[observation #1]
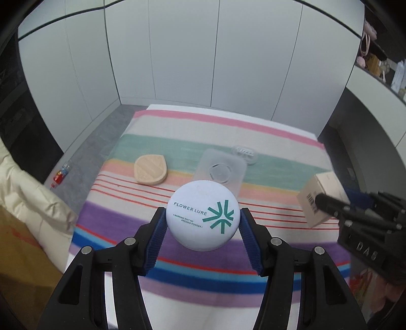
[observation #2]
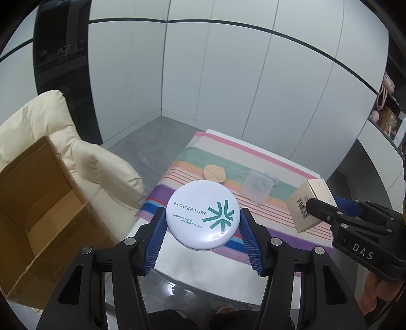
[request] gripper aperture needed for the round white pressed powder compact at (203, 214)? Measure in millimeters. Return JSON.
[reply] {"value_mm": 54}
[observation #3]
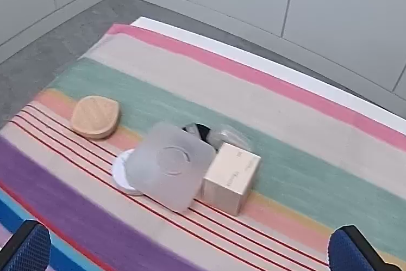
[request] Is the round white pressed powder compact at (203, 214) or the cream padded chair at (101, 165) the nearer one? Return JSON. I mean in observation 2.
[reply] {"value": "round white pressed powder compact"}
